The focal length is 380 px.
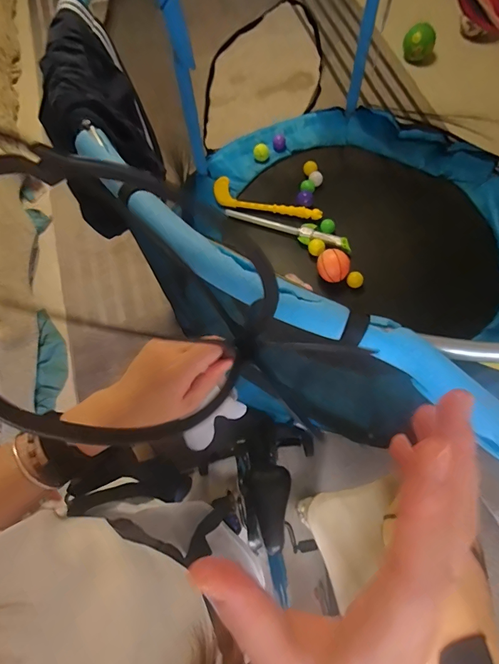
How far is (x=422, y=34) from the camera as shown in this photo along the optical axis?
193.2 cm

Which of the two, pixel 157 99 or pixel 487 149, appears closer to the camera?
pixel 157 99

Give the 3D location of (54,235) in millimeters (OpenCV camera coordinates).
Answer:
(-909, -451, 1779)

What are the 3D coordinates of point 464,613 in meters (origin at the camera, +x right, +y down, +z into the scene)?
(0.308, 0.404, 0.543)

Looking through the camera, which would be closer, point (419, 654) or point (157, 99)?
point (419, 654)

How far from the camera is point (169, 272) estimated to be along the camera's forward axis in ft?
2.429

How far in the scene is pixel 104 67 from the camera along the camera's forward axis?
2.268 ft

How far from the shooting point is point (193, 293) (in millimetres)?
767

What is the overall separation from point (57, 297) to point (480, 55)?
255.0cm

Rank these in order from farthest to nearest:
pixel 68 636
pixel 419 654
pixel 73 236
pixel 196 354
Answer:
pixel 73 236
pixel 196 354
pixel 68 636
pixel 419 654

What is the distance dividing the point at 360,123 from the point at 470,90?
3.849 ft

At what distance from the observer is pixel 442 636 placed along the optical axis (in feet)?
1.868

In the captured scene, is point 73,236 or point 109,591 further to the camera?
point 73,236

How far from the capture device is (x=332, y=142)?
5.159 ft

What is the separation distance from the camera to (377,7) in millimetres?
1233

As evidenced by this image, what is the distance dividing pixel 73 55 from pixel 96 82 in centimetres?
5.9

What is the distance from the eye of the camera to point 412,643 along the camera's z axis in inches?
5.17

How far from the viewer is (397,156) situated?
1.480 meters

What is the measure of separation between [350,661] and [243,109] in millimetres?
2304

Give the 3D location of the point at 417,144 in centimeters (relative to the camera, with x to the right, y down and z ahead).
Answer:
(66.1, -73.9, 149.6)

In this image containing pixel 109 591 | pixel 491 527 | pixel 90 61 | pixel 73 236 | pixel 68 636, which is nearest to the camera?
pixel 68 636

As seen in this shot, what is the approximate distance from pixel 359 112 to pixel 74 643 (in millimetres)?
1813

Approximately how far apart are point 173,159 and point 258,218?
378mm
